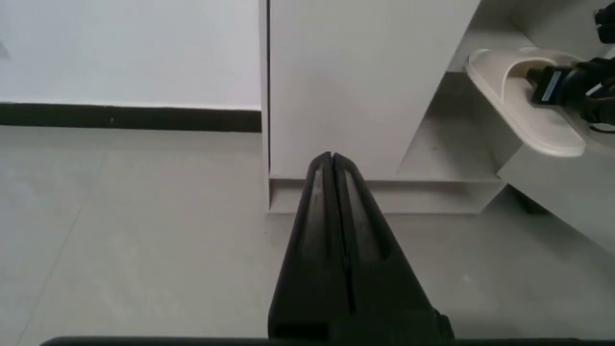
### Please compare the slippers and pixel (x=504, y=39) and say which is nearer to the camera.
The slippers.

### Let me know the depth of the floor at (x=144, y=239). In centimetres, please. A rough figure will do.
57 centimeters.

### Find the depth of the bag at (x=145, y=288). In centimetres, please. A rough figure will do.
I can't see the bag here.

